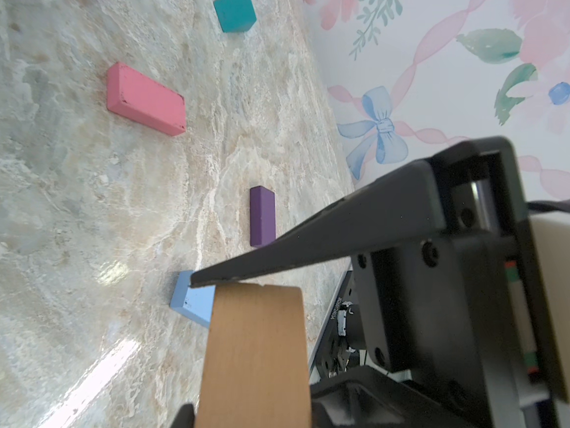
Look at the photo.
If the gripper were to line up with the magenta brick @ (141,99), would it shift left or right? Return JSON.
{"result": "left"}
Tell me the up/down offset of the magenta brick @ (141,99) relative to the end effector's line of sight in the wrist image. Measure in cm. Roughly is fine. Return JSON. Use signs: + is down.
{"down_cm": -6}
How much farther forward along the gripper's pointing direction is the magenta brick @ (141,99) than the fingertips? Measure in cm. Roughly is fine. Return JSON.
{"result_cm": 18}
